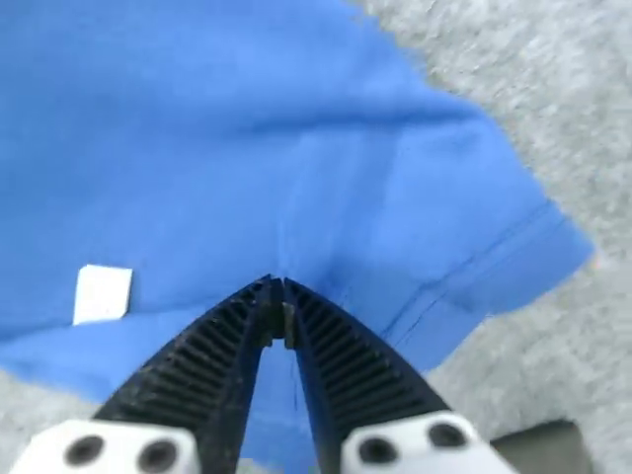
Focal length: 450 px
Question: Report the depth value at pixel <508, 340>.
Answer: 17.4 centimeters.

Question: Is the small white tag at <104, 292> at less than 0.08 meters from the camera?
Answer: No.

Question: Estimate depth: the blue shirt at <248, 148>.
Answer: 13.5 centimeters.

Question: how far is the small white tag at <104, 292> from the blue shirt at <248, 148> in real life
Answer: 7.2 centimeters.

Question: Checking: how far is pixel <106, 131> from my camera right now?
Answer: 13.3 centimeters.

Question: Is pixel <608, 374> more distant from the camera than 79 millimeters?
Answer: Yes.

